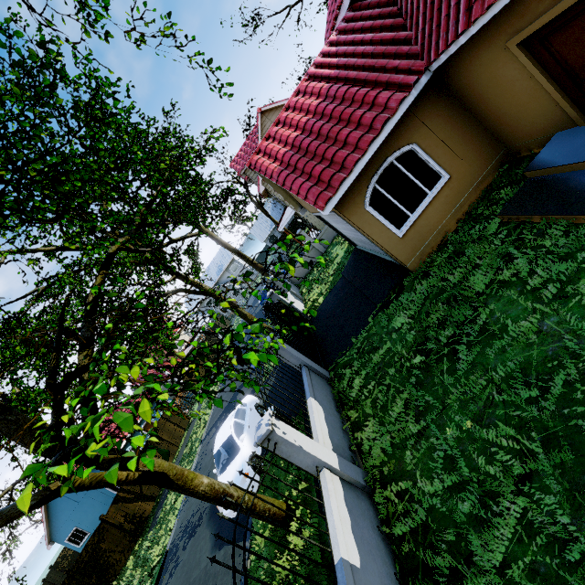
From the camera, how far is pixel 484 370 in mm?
5016

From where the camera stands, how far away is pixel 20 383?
8281 mm

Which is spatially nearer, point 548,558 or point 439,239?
point 548,558

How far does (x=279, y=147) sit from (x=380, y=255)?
16.3 feet

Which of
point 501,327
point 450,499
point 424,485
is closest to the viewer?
point 450,499

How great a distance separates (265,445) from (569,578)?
12.5 ft

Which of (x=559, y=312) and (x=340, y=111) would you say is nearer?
(x=559, y=312)

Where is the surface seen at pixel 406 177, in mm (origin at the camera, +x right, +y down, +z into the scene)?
(3026, -3050, 7777)

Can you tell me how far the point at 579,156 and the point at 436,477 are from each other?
614 centimetres

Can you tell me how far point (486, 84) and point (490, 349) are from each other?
5.78 meters

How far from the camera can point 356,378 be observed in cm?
803

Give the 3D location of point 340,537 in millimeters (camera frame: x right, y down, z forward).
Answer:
(672, 3425, 4098)

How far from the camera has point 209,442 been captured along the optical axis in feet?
56.4

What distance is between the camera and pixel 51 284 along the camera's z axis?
14984mm

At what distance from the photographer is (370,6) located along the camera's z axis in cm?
857

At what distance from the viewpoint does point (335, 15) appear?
9734 mm

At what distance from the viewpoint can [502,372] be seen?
4477 mm

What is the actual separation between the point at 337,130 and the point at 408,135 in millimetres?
1801

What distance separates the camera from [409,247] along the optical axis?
8.22 meters

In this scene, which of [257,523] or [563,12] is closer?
[563,12]

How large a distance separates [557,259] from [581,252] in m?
0.34

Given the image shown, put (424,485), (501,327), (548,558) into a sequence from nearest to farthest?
(548,558)
(424,485)
(501,327)

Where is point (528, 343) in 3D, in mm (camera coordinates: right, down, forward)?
(3695, 793, 4574)
